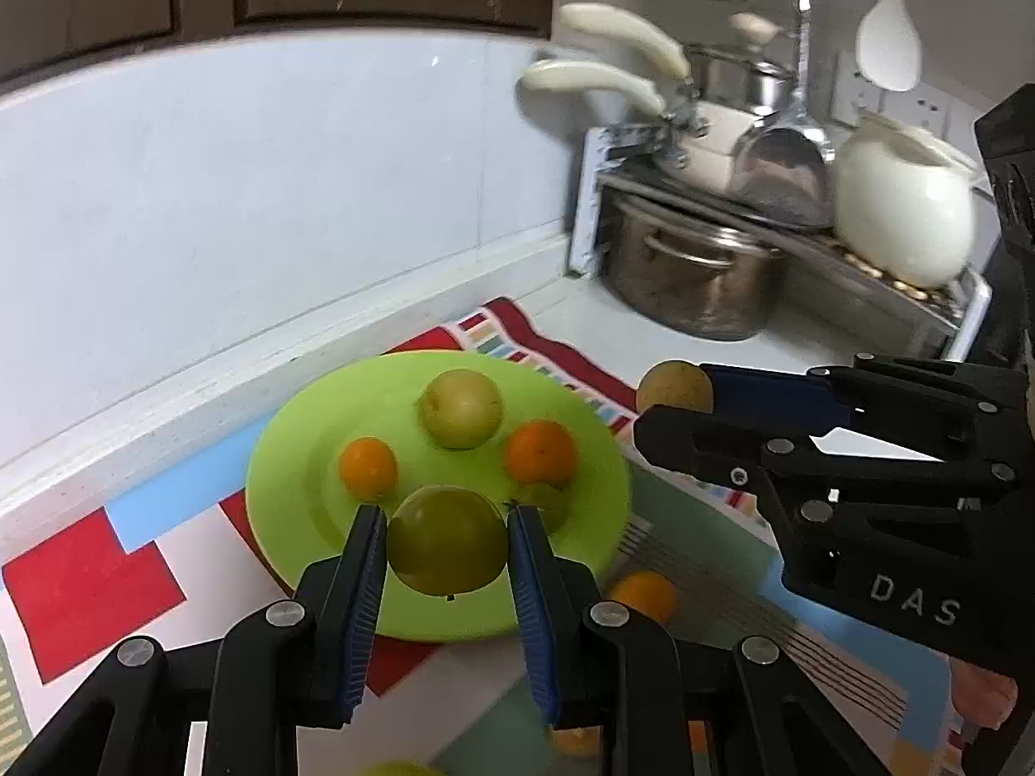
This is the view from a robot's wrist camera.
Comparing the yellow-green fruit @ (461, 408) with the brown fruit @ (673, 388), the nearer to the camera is the brown fruit.
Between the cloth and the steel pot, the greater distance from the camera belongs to the steel pot.
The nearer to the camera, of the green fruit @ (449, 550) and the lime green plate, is the green fruit.
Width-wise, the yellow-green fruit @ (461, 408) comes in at 51 millimetres.
